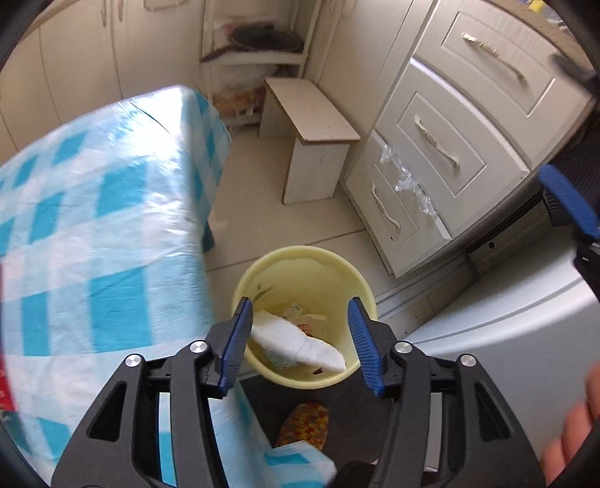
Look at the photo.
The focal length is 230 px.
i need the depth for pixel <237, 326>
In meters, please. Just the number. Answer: 0.092
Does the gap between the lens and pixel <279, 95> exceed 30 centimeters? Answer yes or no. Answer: Yes
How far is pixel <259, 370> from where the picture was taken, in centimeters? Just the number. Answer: 25.1
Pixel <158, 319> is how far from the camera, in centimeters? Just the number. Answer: 12.2
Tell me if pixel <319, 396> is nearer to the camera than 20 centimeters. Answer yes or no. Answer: No
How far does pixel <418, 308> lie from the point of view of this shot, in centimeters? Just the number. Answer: 65.7
